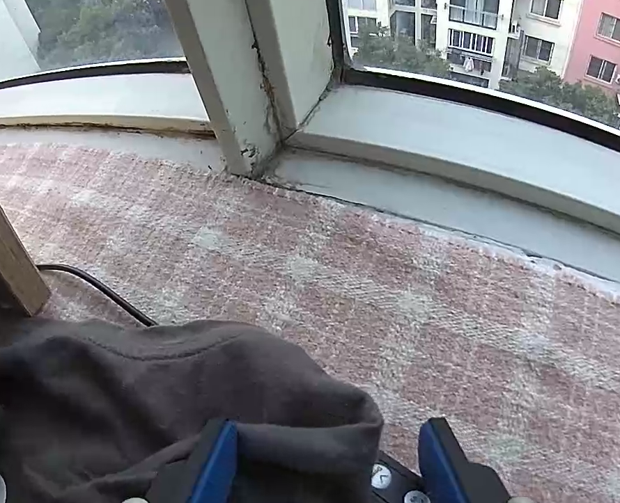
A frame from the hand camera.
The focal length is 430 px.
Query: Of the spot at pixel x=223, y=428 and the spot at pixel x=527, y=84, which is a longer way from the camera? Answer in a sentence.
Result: Between the spot at pixel x=223, y=428 and the spot at pixel x=527, y=84, the more distant from the lens is the spot at pixel x=527, y=84.
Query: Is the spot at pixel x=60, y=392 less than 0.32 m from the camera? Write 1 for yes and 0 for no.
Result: 1
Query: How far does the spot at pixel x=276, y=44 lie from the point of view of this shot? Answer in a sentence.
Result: The spot at pixel x=276, y=44 is at a depth of 0.179 m.
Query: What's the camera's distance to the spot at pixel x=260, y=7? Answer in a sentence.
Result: The distance from the camera to the spot at pixel x=260, y=7 is 0.164 m.
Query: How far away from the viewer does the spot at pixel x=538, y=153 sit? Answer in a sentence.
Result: The depth at the spot at pixel x=538, y=153 is 0.179 m.
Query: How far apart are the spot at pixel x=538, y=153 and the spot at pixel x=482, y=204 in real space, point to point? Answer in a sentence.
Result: From the spot at pixel x=538, y=153 to the spot at pixel x=482, y=204 it is 0.041 m.
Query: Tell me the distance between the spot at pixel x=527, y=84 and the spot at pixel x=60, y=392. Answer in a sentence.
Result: From the spot at pixel x=527, y=84 to the spot at pixel x=60, y=392 it is 0.256 m.
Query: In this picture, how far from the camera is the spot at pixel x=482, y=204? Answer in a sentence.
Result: The spot at pixel x=482, y=204 is at a depth of 0.180 m.
